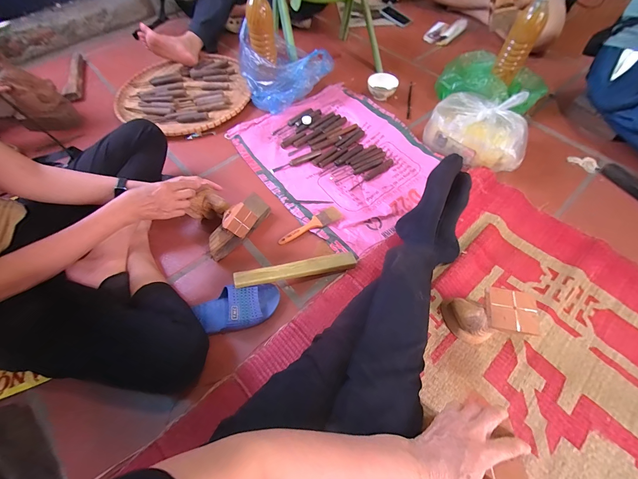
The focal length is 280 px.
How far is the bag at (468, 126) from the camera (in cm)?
85.0
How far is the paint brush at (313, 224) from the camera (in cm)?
74.3
